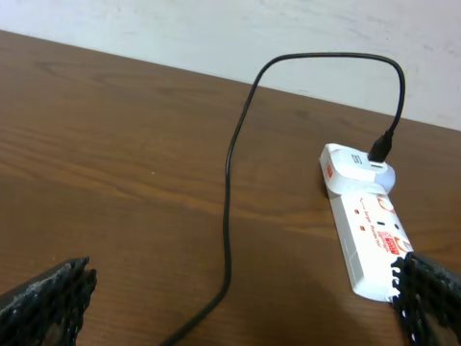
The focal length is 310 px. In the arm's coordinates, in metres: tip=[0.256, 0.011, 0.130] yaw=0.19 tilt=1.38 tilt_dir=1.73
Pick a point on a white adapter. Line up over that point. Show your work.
White adapter: pixel (359, 179)
Spot straight below the gripper: below the picture
Error right in the picture ≈ 0.138 m
Error up in the picture ≈ 0.194 m
Picture right, in the arm's axes = (cos(yaw), sin(yaw)) = (cos(0.19), sin(0.19)) = (0.982, 0.189)
Picture up, in the arm's axes = (-sin(yaw), cos(yaw)) = (-0.189, 0.982)
Move = error right × picture right + error up × picture up = 0.138 × (0.982, 0.189) + 0.194 × (-0.189, 0.982) = (0.099, 0.217) m
Goal = tip + move = (0.256, 0.011) + (0.099, 0.217) = (0.355, 0.228) m
Distance to move = √(0.099² + 0.217²) = 0.239 m
Lined up before moving (within 0.02 m)? 0.239 ≥ 0.02, so no
